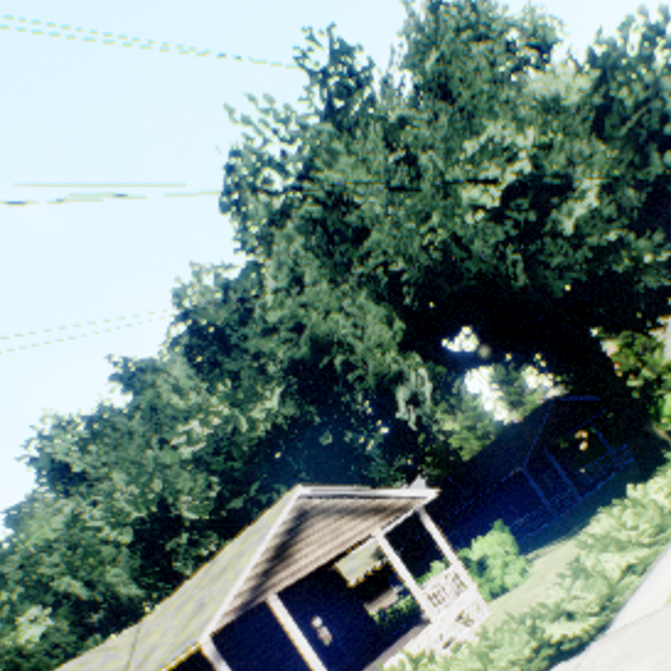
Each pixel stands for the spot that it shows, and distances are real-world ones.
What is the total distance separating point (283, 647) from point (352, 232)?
54.5 ft

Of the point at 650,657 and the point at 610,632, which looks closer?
the point at 650,657

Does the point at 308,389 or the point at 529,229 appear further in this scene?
the point at 308,389

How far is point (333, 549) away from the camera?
22.6 m

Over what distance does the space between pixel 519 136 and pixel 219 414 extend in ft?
99.5

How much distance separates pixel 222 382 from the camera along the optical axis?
2317 inches

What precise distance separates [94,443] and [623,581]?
2086 inches

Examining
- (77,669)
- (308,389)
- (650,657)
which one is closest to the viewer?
(650,657)

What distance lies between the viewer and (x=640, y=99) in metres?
29.4

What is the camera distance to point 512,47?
1526 inches

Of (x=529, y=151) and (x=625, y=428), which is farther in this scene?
(x=625, y=428)

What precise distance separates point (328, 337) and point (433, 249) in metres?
8.26

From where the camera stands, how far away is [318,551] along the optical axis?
2224cm

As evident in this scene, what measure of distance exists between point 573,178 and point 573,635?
17312mm

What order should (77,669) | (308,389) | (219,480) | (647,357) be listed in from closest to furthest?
(77,669), (308,389), (219,480), (647,357)

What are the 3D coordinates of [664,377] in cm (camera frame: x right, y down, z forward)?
(2328, 302, 5445)

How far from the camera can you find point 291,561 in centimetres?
2142

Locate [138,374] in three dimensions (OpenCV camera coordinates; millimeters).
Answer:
(-13986, 3290, 58894)

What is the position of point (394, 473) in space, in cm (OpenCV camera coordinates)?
(418, 978, 5446)

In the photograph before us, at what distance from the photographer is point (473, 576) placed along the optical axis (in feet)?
90.6

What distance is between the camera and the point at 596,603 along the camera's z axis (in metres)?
14.5

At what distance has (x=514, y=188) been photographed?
86.1ft

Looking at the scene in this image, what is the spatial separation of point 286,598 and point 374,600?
12.1 m
